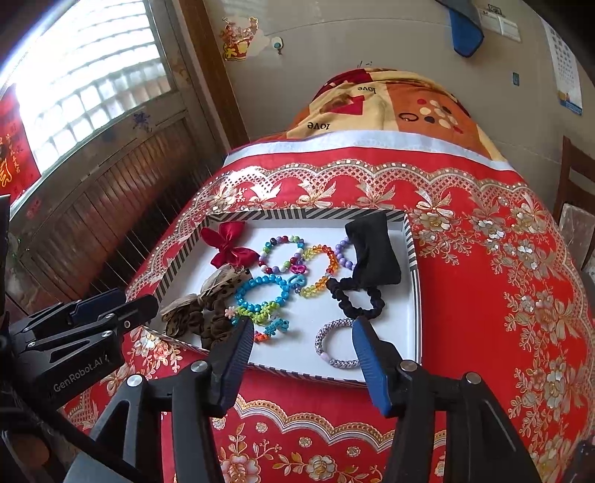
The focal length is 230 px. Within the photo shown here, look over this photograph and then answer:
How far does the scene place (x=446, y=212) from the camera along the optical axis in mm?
319

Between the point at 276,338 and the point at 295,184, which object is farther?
the point at 295,184

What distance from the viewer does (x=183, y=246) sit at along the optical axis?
1.101ft

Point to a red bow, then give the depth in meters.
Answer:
[229,249], 0.334 meters

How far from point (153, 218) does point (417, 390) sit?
678 millimetres

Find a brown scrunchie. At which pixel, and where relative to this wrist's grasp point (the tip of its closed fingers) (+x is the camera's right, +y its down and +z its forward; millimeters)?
[214, 321], offset (-99, 31, 118)

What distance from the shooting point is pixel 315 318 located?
0.249 metres

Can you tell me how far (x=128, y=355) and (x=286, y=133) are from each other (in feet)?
1.834

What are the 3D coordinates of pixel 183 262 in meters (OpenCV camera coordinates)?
(-0.185, -0.003, 0.333)

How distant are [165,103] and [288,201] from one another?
0.519 meters

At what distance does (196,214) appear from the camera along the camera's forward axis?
0.473m

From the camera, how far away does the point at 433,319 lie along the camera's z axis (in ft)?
0.714

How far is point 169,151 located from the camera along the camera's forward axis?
54.3 cm

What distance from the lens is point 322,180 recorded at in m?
0.408

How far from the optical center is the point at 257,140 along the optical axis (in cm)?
51.4

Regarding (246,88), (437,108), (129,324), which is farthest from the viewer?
(246,88)

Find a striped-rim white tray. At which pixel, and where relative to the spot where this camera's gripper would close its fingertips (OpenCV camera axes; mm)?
(413, 268), offset (125, -32, 103)

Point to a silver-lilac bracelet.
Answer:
[335,344]

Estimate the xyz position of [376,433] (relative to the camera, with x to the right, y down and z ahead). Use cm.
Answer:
(7.0, 15.3, 15.7)

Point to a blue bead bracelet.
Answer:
(262, 294)

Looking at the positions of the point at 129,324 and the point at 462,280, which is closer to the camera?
the point at 129,324

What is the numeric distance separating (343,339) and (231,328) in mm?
125
